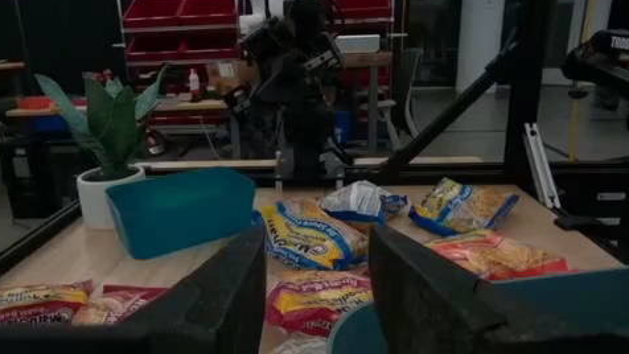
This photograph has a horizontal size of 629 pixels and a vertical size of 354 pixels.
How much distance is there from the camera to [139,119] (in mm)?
607

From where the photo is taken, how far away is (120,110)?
58.0 centimetres

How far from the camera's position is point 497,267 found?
1.409 ft

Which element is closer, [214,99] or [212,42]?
[214,99]

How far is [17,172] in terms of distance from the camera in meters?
2.960

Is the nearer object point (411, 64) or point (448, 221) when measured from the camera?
point (448, 221)

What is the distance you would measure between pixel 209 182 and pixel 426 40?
4.814m

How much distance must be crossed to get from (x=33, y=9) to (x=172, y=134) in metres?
2.156

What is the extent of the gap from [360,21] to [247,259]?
385.0 cm

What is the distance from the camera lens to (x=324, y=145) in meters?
0.794

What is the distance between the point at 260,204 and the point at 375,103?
2240 mm

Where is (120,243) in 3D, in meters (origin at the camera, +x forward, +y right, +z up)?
(0.570, -0.266, -0.092)

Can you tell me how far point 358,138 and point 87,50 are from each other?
2.950 m

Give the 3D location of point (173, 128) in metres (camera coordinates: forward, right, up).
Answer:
(3.400, -1.144, 0.392)

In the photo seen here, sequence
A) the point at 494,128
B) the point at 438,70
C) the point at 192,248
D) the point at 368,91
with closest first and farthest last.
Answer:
the point at 192,248, the point at 368,91, the point at 494,128, the point at 438,70

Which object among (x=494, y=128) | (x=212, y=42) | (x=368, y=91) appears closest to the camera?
(x=368, y=91)

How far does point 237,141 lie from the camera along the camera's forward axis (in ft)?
10.515

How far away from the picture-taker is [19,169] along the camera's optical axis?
2970mm

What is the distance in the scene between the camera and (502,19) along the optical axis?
482.0cm

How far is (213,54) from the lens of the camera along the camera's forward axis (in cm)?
344.7

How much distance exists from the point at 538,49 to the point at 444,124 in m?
0.182

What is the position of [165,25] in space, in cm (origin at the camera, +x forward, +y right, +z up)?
(367.8, -131.6, 133.8)

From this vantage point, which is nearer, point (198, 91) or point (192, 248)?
point (192, 248)
